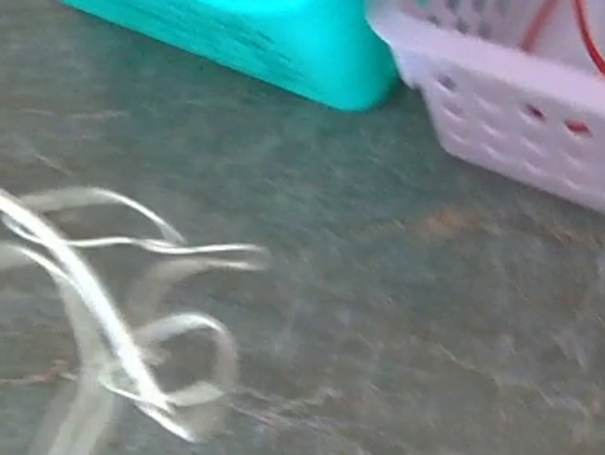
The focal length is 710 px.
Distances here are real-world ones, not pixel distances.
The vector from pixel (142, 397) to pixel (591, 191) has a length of 17.3 cm.
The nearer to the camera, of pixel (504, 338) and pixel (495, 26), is pixel (504, 338).
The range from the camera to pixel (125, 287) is 28.9 cm.
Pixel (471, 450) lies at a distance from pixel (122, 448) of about 12.2 cm.
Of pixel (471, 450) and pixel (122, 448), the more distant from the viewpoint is pixel (122, 448).
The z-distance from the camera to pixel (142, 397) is 26.4 cm.
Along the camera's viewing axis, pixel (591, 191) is 22.6 cm out.
